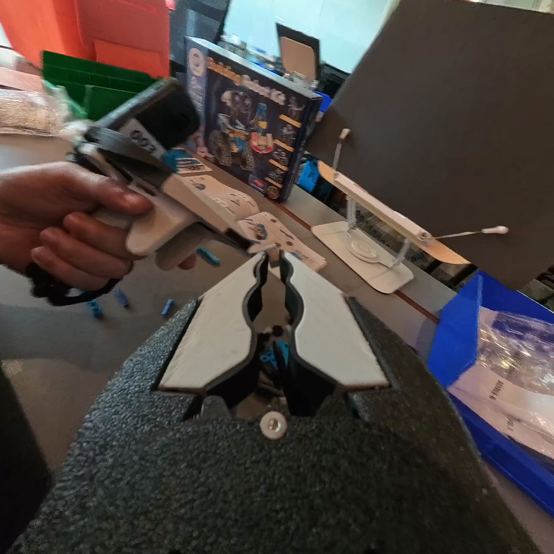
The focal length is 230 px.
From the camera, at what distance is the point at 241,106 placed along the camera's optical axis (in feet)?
1.65

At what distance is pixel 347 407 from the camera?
6.1 cm

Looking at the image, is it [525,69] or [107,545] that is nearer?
[107,545]

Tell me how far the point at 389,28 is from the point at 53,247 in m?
0.60

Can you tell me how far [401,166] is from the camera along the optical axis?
15.09 inches

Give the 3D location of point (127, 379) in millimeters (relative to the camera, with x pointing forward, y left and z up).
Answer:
(65, 42, -29)

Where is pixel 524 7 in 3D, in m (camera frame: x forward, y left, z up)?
(2.488, -2.649, 2.884)

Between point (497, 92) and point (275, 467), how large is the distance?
1.649 feet

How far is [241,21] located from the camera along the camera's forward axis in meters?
3.87

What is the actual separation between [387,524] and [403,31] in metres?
0.61

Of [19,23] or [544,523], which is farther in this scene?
[19,23]

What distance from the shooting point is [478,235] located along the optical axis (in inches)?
12.86

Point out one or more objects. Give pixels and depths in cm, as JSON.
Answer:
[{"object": "kit box", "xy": [254, 144], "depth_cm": 53.4}, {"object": "grey table", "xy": [75, 344], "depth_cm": 22.5}]

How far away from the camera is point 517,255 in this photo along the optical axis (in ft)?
1.00

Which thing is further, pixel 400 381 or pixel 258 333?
pixel 258 333

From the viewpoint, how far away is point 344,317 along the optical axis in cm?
8.6

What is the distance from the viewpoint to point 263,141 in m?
0.52

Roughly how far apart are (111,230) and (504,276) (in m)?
0.45
